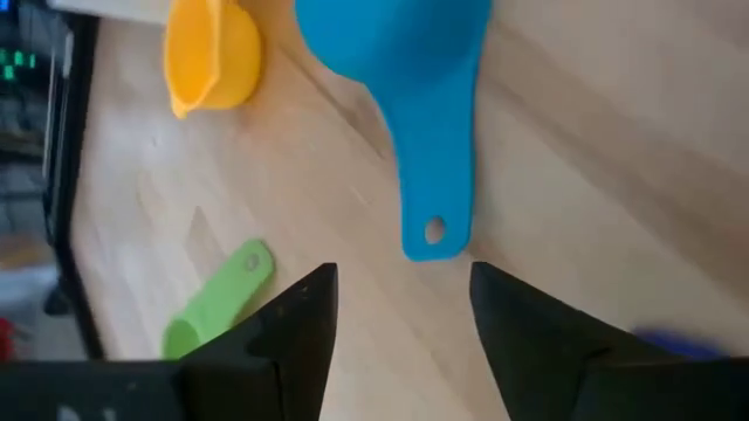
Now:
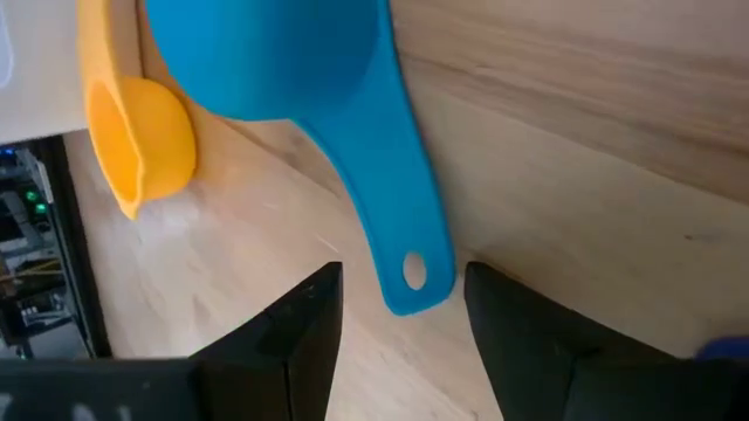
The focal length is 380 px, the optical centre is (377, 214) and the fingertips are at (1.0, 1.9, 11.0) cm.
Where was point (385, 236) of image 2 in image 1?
[417, 199]
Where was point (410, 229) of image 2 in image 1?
[440, 199]
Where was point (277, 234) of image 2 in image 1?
[312, 175]
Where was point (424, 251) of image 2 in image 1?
[447, 218]
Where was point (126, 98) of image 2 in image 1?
[222, 18]
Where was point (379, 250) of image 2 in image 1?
[408, 208]
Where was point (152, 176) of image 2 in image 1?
[218, 88]
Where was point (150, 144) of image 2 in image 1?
[227, 63]
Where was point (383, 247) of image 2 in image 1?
[412, 206]
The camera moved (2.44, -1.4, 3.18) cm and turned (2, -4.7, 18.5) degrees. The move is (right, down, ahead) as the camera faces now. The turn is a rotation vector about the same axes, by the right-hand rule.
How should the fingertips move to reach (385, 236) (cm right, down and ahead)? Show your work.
Same point in image 1: (417, 199)
Lens distortion: small
Without the rotation = (417, 199) rotated by (-2, 4.7, -18.5) degrees = (443, 195)
Parallax in x = 443 - 385 = 58 px
Pixels from centre = 443 - 377 = 66 px
Depth = (focal length * move right - pixels from centre * move ahead) / parallax = (380 * 2.44 - 66 * 3.18) / 58 = (927.2 - 209.88) / 58 = 717.32 / 58 = 12.4 cm
Right of the camera = (x - centre x) * depth / focal length = (385 - 377) * 12.4 / 380 = 0.3 cm
Down from the camera = (y - centre y) * depth / focal length = (236 - 214) * 12.4 / 380 = 0.7 cm
Offset = (right, down, depth) - fingertips = (0.3, 0.7, 12.4) - (1.0, 1.9, 11.0) = (-0.7, -1.2, 1.4) cm
If I closed now, would that point be between the fingertips? no
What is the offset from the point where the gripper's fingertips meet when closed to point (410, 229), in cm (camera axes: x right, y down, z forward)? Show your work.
Same point in image 1: (440, 199)
Lens distortion: small
Without the rotation = (440, 199) rotated by (-2, 4.7, -18.5) degrees = (466, 187)
Parallax in x = 466 - 410 = 56 px
Pixels from centre = 466 - 377 = 89 px
Depth = (focal length * move right - pixels from centre * move ahead) / parallax = (380 * 2.44 - 89 * 3.18) / 56 = (927.2 - 283.02) / 56 = 644.18 / 56 = 11.5 cm
Right of the camera = (x - centre x) * depth / focal length = (410 - 377) * 11.5 / 380 = 1.0 cm
Down from the camera = (y - centre y) * depth / focal length = (229 - 214) * 11.5 / 380 = 0.5 cm
Offset = (right, down, depth) - fingertips = (1.0, 0.5, 11.5) - (1.0, 1.9, 11.0) = (0.0, -1.4, 0.5) cm
If I closed now, would that point be between the fingertips? maybe
